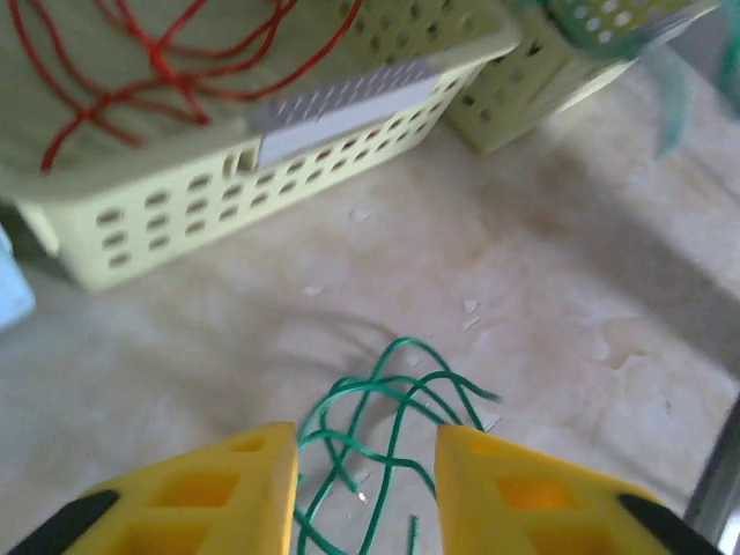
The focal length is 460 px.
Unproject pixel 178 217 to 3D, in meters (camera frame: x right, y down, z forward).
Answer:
(-0.065, -0.023, 0.162)

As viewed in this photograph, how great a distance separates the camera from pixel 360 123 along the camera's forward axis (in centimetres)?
15.6

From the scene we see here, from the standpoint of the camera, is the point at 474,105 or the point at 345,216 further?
the point at 474,105

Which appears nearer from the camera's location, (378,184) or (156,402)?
(156,402)

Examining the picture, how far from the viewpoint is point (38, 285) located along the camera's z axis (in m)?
0.169

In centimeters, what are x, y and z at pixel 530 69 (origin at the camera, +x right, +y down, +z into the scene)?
(8.5, -10.7, 22.8)

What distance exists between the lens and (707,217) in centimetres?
34.3

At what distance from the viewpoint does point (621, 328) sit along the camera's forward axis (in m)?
0.261

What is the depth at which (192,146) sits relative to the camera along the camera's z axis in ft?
0.391

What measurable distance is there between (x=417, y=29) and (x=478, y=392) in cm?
18.4

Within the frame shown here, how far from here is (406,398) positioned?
0.640 feet

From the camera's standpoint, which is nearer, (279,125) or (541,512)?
(541,512)

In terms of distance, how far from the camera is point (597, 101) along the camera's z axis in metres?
0.362

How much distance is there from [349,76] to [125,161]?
0.623 feet

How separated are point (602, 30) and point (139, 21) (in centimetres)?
34.5

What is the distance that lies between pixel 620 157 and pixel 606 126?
0.099 ft

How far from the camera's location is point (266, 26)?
0.252m

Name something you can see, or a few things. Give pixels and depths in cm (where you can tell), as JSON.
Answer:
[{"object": "green cable", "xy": [393, 387]}, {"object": "beige worktop", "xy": [555, 312], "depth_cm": 25.0}]
